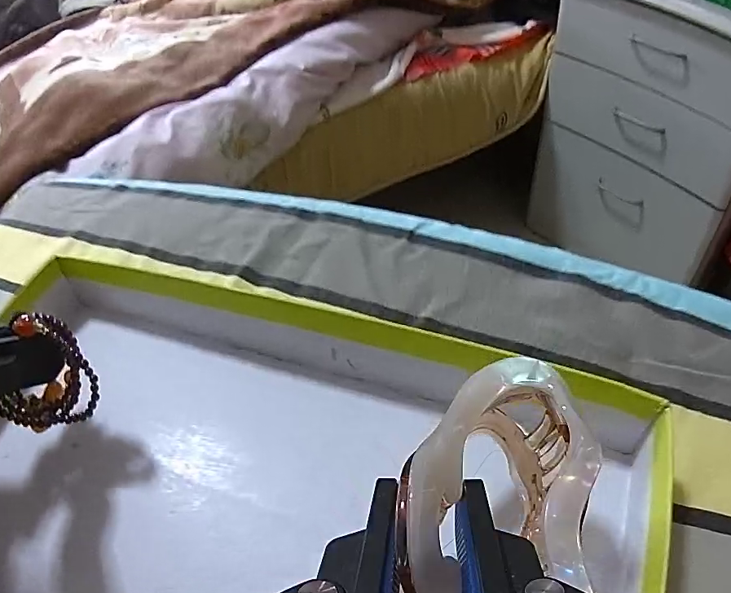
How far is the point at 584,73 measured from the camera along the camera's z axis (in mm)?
754

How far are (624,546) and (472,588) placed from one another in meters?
0.098

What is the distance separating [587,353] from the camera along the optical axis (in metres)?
0.196

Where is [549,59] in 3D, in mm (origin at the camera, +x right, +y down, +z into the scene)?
(314, -441, 795)

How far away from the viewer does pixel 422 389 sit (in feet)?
0.586

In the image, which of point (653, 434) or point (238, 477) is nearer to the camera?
point (653, 434)

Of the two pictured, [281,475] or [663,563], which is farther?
[281,475]

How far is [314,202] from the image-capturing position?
28.2 centimetres

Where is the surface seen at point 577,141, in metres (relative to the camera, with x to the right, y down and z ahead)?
(0.379, -0.299, 0.840)

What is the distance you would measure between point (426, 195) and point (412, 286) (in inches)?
35.33

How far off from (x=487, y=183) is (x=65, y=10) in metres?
2.120

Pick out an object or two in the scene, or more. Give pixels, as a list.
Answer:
- bracelet (56, 393)

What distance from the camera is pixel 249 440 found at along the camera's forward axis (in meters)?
0.176

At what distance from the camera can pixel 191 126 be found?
1.723ft

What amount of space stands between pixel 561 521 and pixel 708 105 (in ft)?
2.535

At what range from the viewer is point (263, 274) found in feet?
0.794

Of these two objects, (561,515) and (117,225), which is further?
(117,225)

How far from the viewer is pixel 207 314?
201 millimetres
